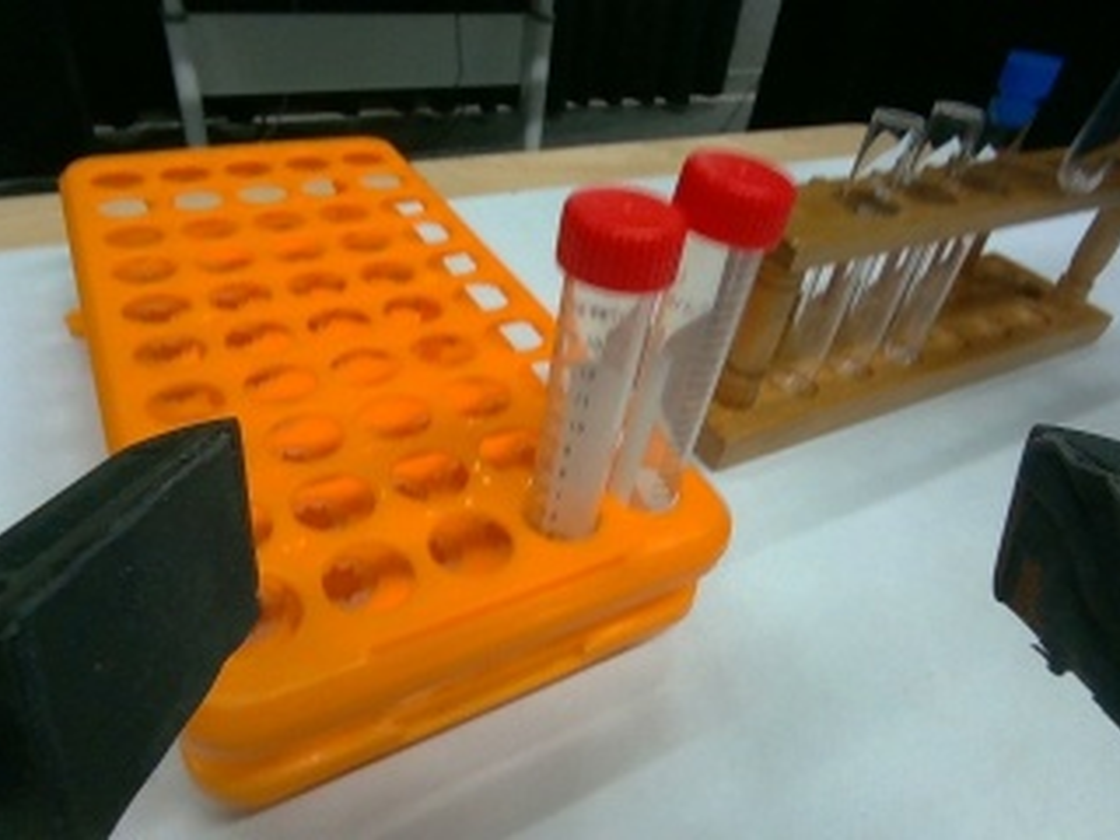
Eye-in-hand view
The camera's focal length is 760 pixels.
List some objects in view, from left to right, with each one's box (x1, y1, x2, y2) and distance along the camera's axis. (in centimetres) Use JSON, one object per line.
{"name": "orange tube rack", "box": [63, 140, 732, 808], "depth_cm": 20.9}
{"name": "glass test tube", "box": [525, 186, 686, 539], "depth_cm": 12.1}
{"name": "glass test tube", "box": [609, 150, 794, 511], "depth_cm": 13.0}
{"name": "glass test tube", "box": [770, 108, 924, 396], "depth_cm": 23.0}
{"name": "glass test tube", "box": [882, 102, 984, 364], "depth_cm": 24.1}

